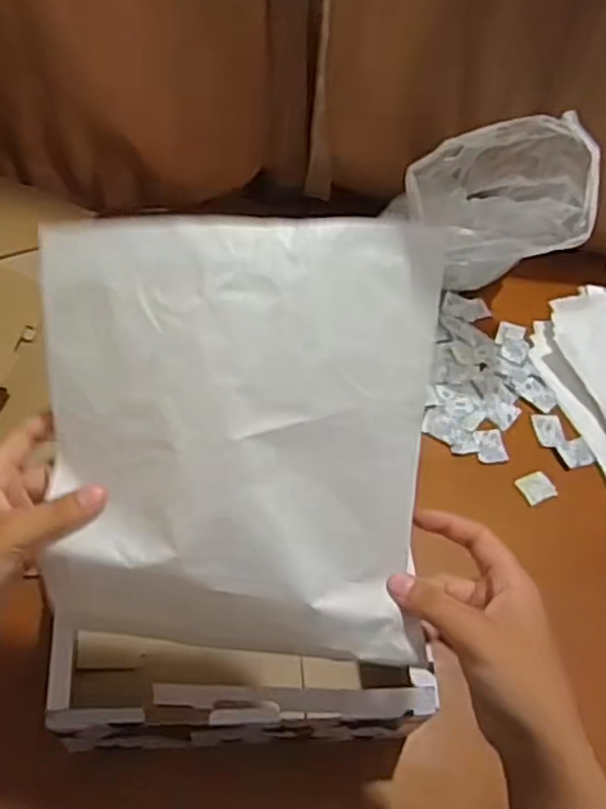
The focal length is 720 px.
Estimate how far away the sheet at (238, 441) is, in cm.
37.7
